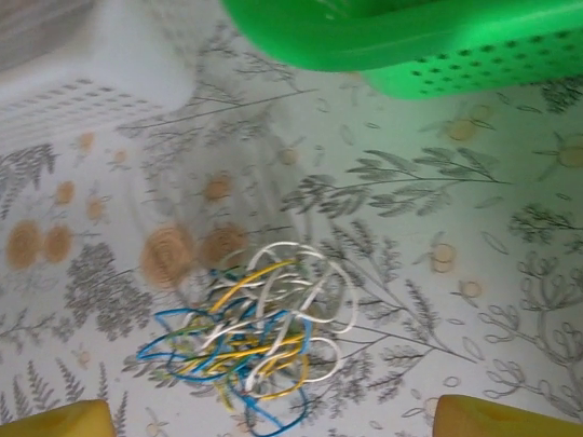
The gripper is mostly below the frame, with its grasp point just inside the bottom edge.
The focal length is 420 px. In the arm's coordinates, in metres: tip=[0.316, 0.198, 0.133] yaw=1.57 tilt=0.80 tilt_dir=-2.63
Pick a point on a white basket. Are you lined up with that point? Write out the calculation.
White basket: at (19, 74)
Spot straight below the gripper: (387, 386)
Gap right in the image ≈ -0.123 m
Gap up in the image ≈ 0.136 m
Image right, in the arm's axes = (cos(yaw), sin(yaw)) = (cos(1.57), sin(1.57)) = (0.001, 1.000)
Image up, in the arm's axes = (-sin(yaw), cos(yaw)) = (-1.000, 0.001)
Move = gap right * image right + gap up * image up = -0.123 * (0.001, 1.000) + 0.136 * (-1.000, 0.001) = (-0.136, -0.123) m
New position = tip + move = (0.316, 0.198) + (-0.136, -0.123) = (0.180, 0.075) m
Distance to move = sqrt((-0.136)^2 + (-0.123)^2) = 0.183 m
Lined up (within 0.02 m)? 0.183 >= 0.02, so no
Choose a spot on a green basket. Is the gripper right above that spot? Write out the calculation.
Green basket: at (418, 49)
Spot straight below the gripper: (387, 386)
Gap right in the image ≈ 0.037 m
Gap up in the image ≈ 0.098 m
Image right, in the arm's axes = (cos(yaw), sin(yaw)) = (cos(1.57), sin(1.57)) = (0.001, 1.000)
Image up, in the arm's axes = (-sin(yaw), cos(yaw)) = (-1.000, 0.001)
Move = gap right * image right + gap up * image up = 0.037 * (0.001, 1.000) + 0.098 * (-1.000, 0.001) = (-0.098, 0.037) m
New position = tip + move = (0.316, 0.198) + (-0.098, 0.037) = (0.218, 0.235) m
Distance to move = sqrt((-0.098)^2 + 0.037^2) = 0.105 m
Lined up (within 0.02 m)? 0.105 >= 0.02, so no
